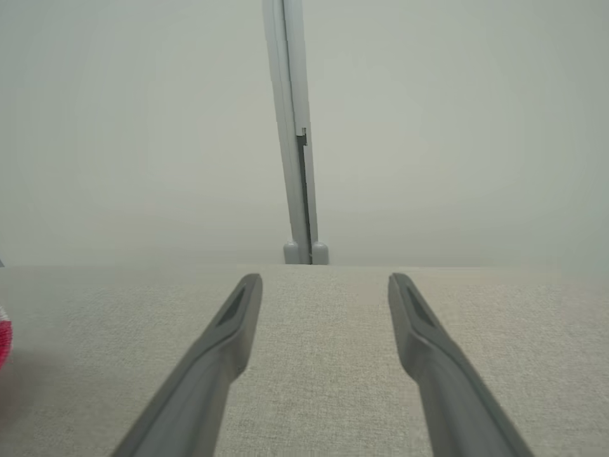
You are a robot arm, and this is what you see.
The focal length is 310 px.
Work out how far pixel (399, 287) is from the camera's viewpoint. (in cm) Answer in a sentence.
The distance from the camera to pixel (399, 287) is 9.3 cm.
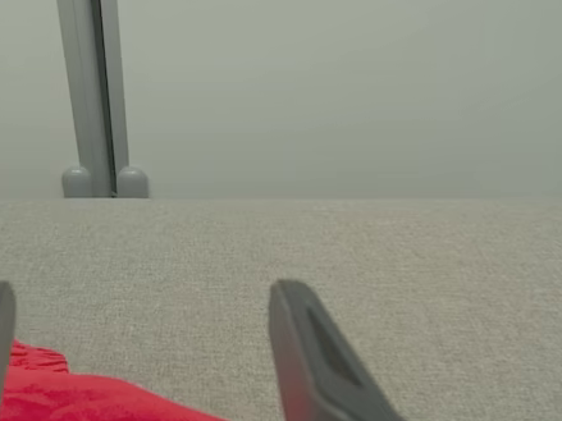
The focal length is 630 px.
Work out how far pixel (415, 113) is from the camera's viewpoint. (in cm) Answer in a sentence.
The distance from the camera to pixel (415, 113) is 77.2 cm.
